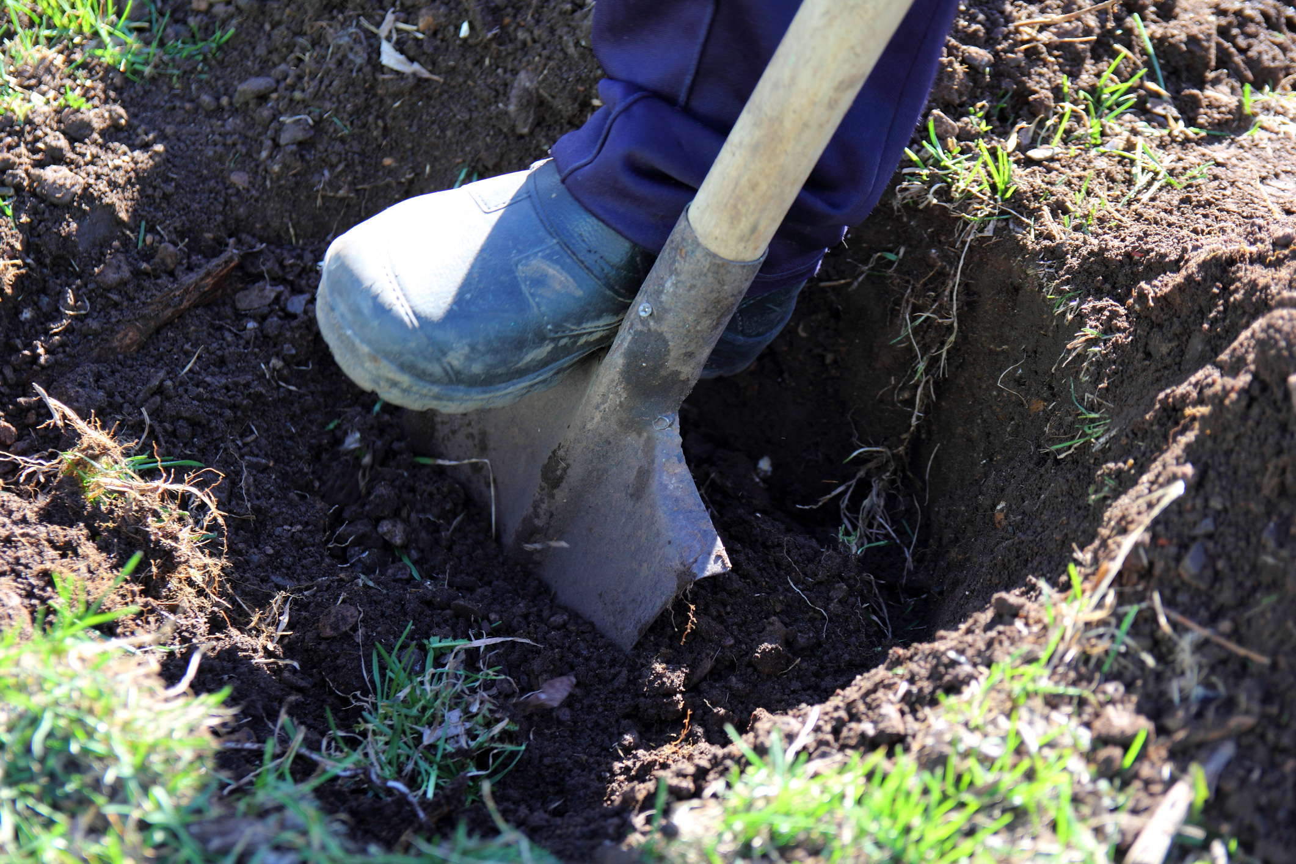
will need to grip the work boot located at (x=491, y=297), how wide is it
11.4 centimeters
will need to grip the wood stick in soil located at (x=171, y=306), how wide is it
1.6 centimeters
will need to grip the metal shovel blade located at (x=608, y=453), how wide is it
21.5 centimeters
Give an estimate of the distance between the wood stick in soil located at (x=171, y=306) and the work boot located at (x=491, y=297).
22.9 centimeters
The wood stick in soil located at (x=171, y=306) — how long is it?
10.1 centimeters
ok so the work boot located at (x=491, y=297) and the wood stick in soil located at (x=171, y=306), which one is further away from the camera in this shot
the wood stick in soil
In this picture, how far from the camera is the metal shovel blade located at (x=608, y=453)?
58.6 centimeters
